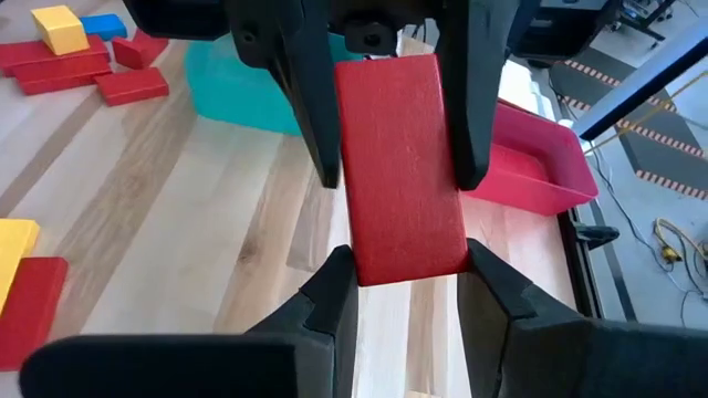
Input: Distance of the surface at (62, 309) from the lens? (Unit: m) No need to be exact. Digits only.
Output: 0.26
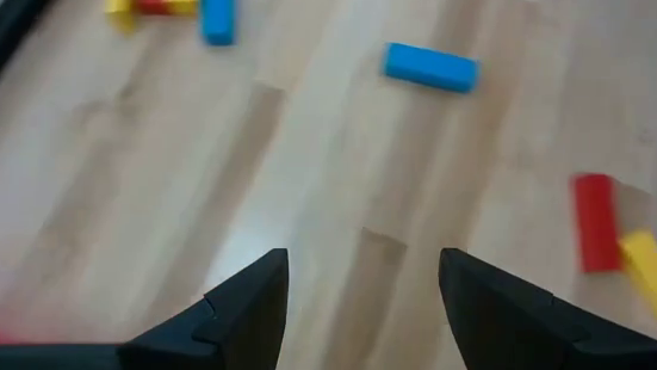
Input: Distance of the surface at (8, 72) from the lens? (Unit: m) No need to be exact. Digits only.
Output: 0.32
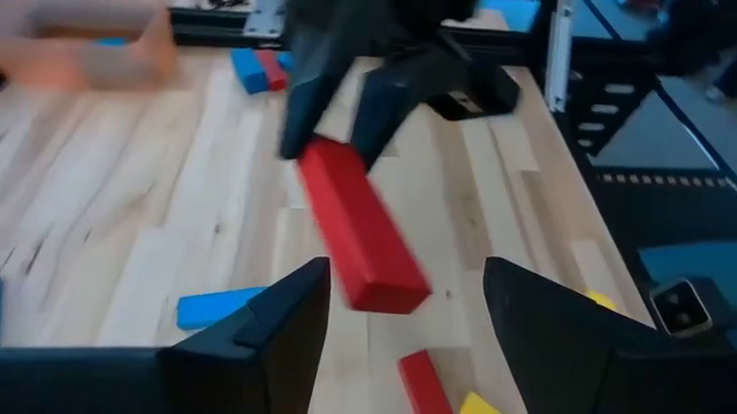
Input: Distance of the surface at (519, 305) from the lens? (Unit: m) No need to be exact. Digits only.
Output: 0.08
